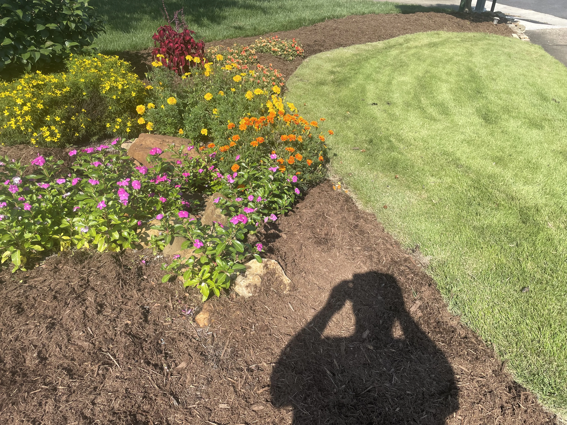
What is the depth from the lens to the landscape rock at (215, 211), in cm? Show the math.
Edge pixels: (212, 195), (212, 224)
Real size across the view ≈ 30.5 cm
Size in the image = 224 - 195 = 29 px
Focal length ≈ 310 px
Distance from the camera = focal length × real size / size in the image = 310 × 30.5 / 29 = 326.0 cm
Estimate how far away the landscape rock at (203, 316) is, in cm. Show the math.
Edge pixels: (211, 304), (198, 325)
Real size across the view ≈ 19.7 cm
Size in the image = √((211 - 198)² + (325 - 304)²) = 25 px
Distance from the camera = focal length × real size / size in the image = 310 × 19.7 / 25 = 244.3 cm
